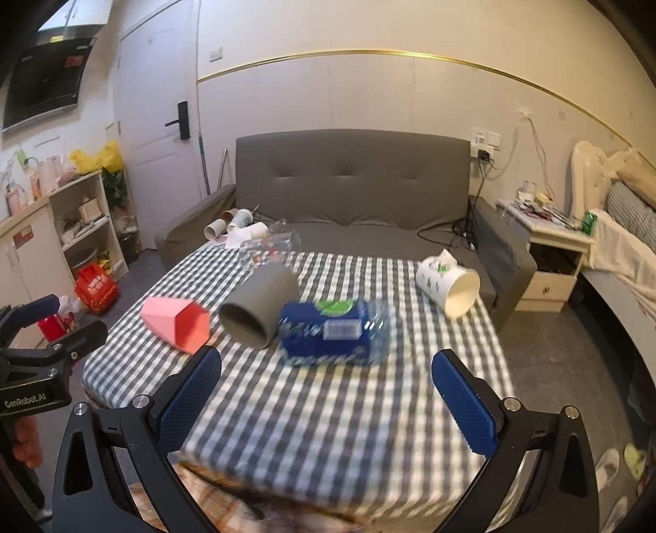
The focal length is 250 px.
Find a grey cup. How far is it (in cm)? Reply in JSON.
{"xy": [258, 319], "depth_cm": 25.7}
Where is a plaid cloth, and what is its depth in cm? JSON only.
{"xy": [361, 441], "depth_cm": 18.8}
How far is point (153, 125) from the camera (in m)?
1.175
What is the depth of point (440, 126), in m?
0.980
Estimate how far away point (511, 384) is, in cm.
21.4
